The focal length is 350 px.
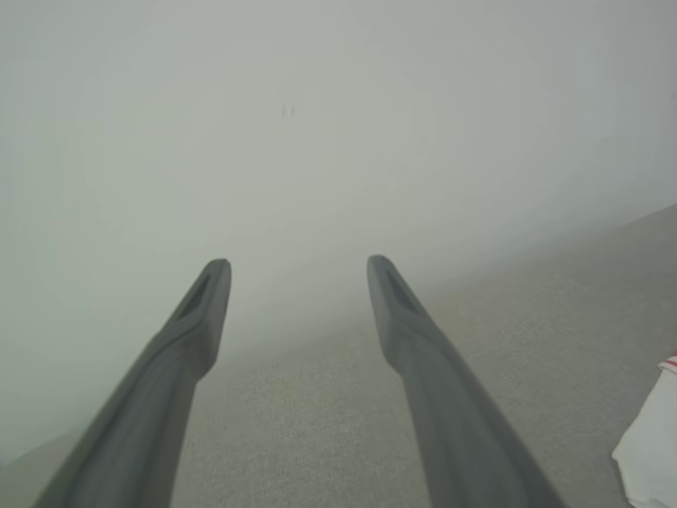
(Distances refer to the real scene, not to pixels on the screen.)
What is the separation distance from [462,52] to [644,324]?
1.325ft

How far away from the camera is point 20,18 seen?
1.131 ft

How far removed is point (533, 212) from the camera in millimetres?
621

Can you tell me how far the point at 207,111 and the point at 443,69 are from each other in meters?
0.336

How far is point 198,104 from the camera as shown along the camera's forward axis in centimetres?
42.7

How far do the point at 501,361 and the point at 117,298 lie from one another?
504mm

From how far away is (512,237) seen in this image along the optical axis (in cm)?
62.8

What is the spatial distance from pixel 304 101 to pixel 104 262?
36.0 centimetres

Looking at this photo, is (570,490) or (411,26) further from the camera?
(411,26)

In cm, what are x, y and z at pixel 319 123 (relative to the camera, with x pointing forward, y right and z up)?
(47.5, -2.7, 18.2)

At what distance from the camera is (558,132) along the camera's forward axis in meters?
0.578

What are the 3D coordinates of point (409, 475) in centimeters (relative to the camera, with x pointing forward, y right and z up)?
(25.6, 5.1, -16.1)

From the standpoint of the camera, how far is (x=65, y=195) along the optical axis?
420 millimetres

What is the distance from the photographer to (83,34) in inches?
14.48

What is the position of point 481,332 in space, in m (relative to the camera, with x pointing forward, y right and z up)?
(0.379, 0.150, -0.084)

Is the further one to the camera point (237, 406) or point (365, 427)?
point (237, 406)

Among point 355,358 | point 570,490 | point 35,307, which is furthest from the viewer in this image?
point 35,307

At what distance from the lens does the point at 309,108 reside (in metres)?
0.465

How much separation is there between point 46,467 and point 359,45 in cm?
61.5

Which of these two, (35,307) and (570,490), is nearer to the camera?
(570,490)

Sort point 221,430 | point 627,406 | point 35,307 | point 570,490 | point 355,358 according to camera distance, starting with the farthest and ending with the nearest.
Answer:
point 35,307 → point 355,358 → point 221,430 → point 627,406 → point 570,490

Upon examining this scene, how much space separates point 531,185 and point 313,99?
396 mm

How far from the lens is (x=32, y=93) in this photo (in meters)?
0.372
